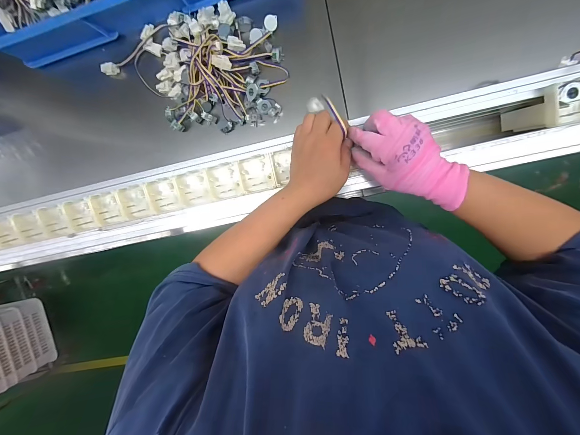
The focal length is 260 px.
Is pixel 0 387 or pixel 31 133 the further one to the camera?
pixel 0 387

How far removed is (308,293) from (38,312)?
1.897 meters

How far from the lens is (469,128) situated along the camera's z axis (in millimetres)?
456

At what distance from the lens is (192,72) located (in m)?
0.447

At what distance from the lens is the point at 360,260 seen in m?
0.257

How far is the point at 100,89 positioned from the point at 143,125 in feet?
0.490

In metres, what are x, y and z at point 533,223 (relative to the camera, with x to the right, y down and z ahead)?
(0.270, 0.007, 0.283)

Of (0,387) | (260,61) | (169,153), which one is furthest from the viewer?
(0,387)

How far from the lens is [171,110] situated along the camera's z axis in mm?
495

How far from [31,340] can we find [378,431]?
1.953 meters

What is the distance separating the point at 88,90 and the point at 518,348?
3.164ft

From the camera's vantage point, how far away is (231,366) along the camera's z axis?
19.2 centimetres

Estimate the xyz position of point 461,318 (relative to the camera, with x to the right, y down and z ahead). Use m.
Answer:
(0.131, 0.078, 0.196)

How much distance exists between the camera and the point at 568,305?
0.663ft

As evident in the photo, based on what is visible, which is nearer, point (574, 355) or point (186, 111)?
point (574, 355)

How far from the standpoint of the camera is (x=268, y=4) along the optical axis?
50.7 cm

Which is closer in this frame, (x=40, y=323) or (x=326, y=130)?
(x=326, y=130)

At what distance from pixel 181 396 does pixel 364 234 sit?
9.21 inches

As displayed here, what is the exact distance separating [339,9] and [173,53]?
17.65 inches

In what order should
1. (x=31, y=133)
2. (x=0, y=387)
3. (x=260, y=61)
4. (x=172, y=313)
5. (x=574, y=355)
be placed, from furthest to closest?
1. (x=0, y=387)
2. (x=31, y=133)
3. (x=260, y=61)
4. (x=172, y=313)
5. (x=574, y=355)

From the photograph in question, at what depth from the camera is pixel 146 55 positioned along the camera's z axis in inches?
20.48

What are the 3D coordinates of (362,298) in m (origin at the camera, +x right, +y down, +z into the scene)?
(0.065, 0.072, 0.229)

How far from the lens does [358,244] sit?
11.20 inches
